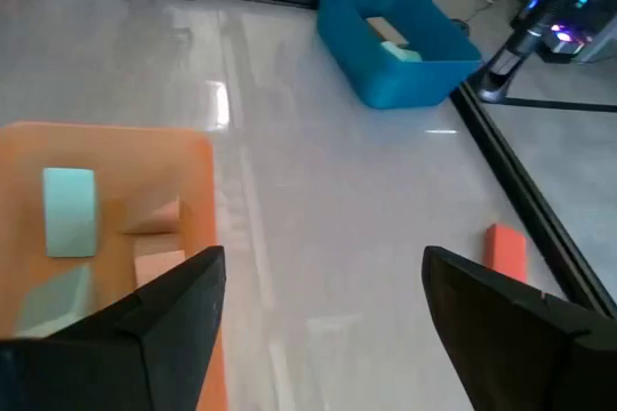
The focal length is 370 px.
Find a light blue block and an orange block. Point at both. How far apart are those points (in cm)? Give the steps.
Light blue block: pixel (71, 201), depth ≈ 23.8 cm
Orange block: pixel (505, 244), depth ≈ 32.0 cm
Gap in the image plane ≈ 33.0 cm
Depth gap = 32.0 − 23.8 = 8.2 cm
Distance = √(gap in the image plane² + depth gap²) = √(33.0² + 8.2²) = 34.0 cm
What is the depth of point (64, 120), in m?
0.313
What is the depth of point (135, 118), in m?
0.332
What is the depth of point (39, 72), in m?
0.338
